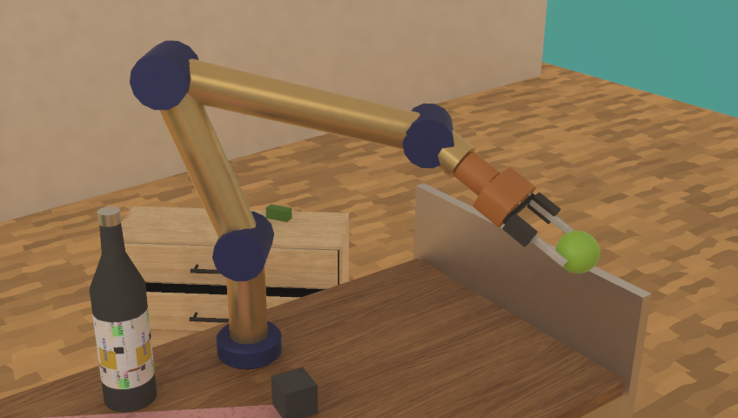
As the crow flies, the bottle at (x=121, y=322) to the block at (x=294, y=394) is 0.26 m.
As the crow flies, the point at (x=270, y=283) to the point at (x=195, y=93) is 1.12 m.
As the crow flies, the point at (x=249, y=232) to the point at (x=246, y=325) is 0.16 m.
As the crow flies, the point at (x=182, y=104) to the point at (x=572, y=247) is 0.59 m.
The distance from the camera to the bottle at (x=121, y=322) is 1.24 m.
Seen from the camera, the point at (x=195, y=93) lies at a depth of 1.26 m.
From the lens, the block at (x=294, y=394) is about 1.27 m away.
